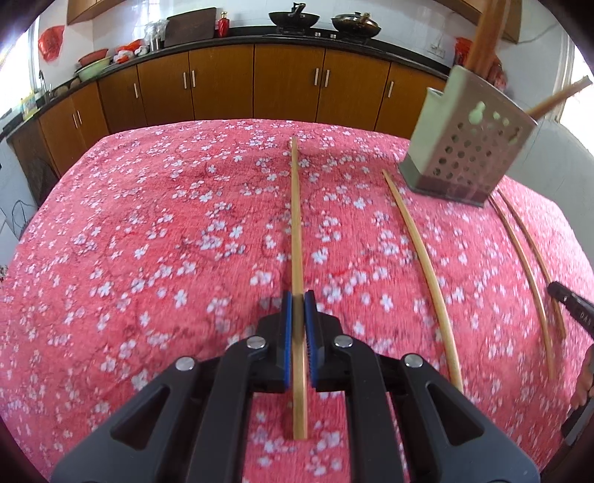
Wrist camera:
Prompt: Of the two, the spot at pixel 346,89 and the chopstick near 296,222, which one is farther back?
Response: the spot at pixel 346,89

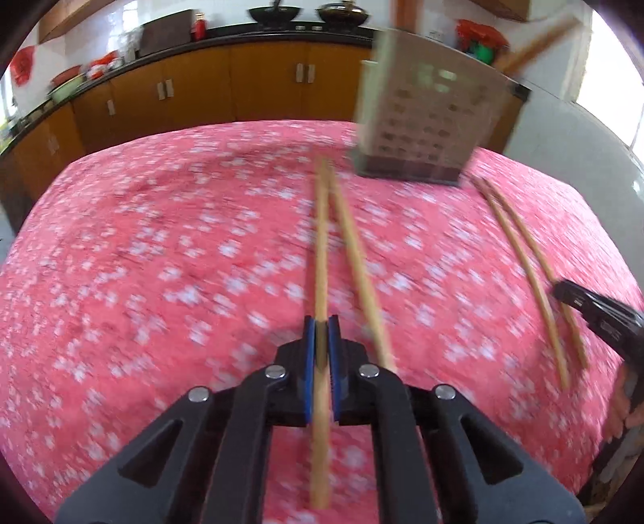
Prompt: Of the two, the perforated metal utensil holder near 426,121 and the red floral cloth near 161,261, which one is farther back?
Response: the perforated metal utensil holder

